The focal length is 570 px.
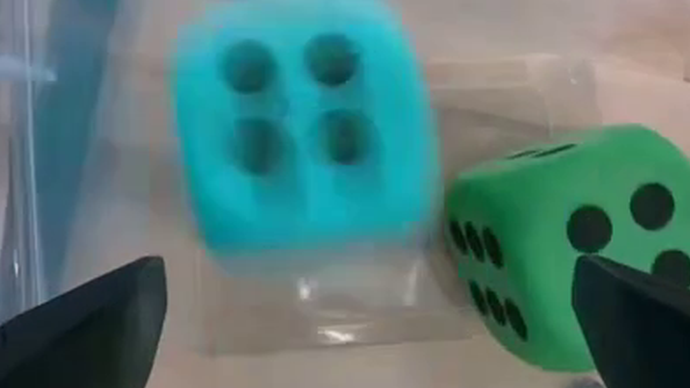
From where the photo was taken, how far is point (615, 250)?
204 millimetres

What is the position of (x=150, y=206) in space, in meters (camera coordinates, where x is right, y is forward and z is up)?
(-0.093, 0.268, -0.006)

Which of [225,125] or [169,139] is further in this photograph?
[169,139]

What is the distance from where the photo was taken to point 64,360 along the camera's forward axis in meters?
0.071

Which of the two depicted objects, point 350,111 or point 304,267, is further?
point 304,267

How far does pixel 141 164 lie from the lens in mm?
267

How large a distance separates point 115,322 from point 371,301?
8.03 inches

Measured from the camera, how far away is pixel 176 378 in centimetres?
27.0

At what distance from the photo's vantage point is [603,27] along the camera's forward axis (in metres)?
0.290

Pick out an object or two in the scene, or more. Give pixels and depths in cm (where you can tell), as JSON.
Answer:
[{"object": "teal die", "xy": [302, 120], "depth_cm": 18.8}, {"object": "green die", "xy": [582, 243]}]

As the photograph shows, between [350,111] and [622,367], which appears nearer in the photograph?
[622,367]

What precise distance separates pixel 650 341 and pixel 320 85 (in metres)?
0.130

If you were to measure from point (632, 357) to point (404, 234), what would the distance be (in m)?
0.192

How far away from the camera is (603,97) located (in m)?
0.290

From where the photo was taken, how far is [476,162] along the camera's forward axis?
0.285 m

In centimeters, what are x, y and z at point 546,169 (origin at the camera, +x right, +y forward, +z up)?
(7.2, 20.5, 0.9)

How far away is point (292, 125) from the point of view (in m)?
0.188

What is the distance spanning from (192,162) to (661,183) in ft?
0.542
